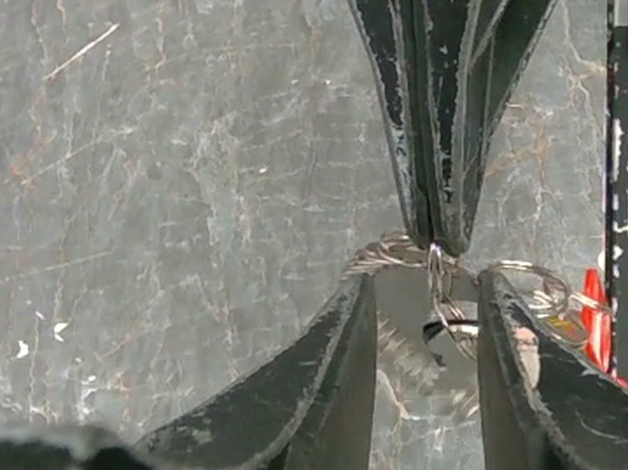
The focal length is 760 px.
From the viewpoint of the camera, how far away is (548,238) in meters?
0.448

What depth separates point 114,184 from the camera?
0.538 metres

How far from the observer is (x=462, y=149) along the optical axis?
14.8cm

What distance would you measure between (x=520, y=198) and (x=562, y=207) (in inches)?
1.05

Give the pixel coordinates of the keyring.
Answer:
[534, 276]

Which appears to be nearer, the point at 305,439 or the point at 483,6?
the point at 305,439

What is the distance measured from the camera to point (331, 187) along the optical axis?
0.497m

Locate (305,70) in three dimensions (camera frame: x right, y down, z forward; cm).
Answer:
(-0.5, -11.8, 54.3)

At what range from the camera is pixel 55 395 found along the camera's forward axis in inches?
18.98

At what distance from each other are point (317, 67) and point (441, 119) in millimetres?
409

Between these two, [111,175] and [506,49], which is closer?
[506,49]

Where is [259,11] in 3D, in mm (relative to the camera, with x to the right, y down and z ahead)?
(-39, -170, 577)

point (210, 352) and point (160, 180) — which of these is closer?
point (210, 352)

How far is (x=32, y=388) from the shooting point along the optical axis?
488mm

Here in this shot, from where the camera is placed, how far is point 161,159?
538mm

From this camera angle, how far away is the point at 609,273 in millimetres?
431

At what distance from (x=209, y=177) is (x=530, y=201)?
0.703 ft

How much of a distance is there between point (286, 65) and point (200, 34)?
0.077 metres
